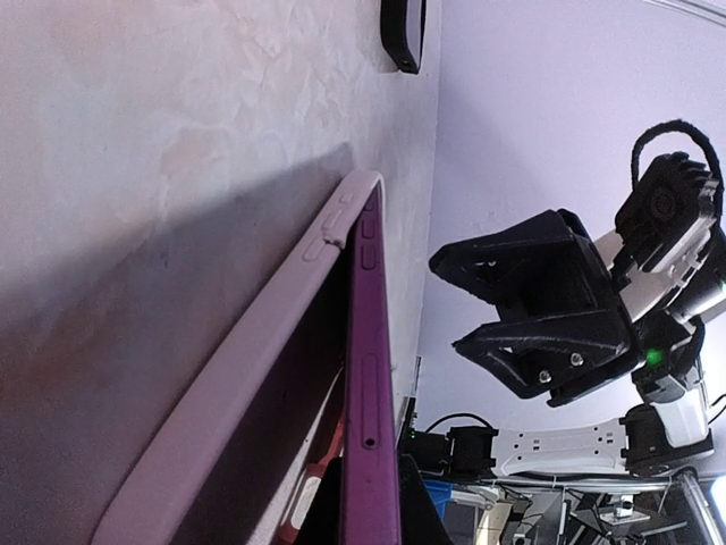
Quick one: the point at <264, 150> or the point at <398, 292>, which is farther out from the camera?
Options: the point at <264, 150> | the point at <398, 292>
the point at <398, 292>
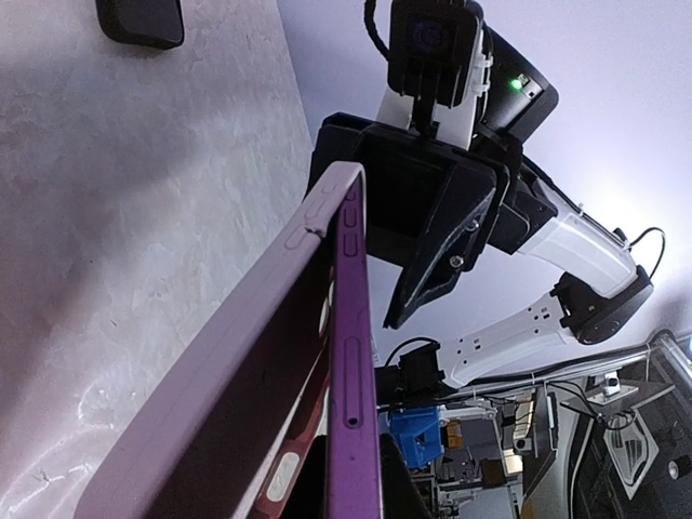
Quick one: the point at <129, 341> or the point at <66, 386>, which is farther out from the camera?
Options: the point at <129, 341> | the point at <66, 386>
the point at <129, 341>
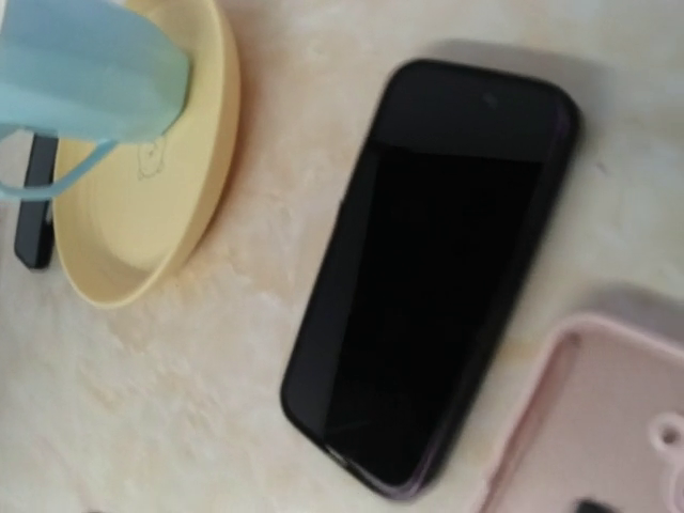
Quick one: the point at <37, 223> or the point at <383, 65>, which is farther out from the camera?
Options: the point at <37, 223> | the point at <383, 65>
the point at <37, 223>
